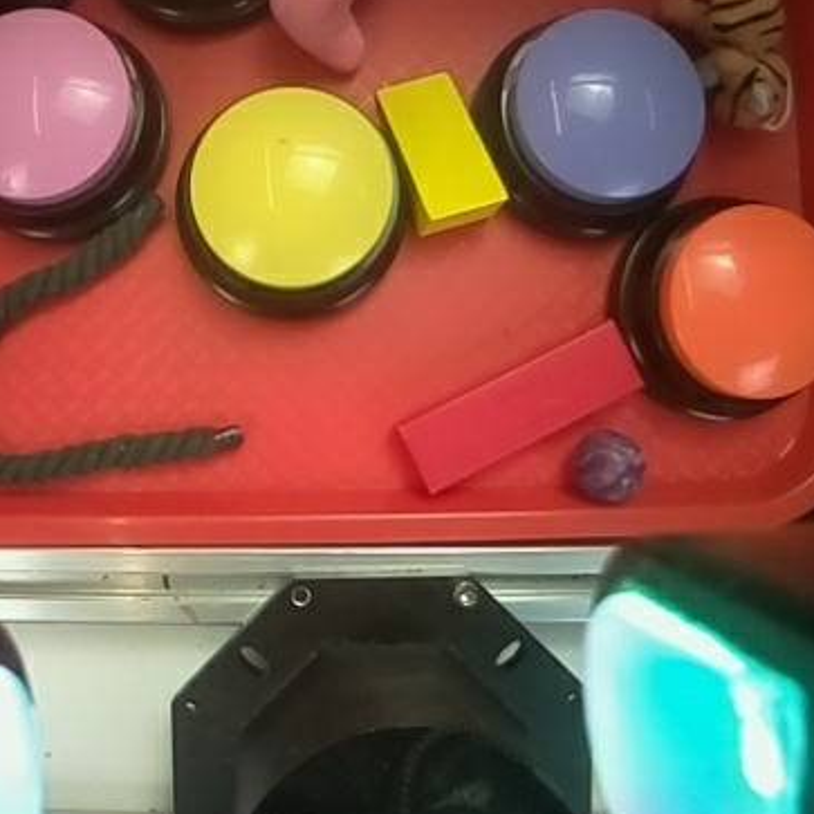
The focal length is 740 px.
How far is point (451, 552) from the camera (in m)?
0.280
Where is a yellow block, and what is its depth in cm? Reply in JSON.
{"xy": [440, 151], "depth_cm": 27.6}
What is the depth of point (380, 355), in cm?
28.7
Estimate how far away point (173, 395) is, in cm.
28.5
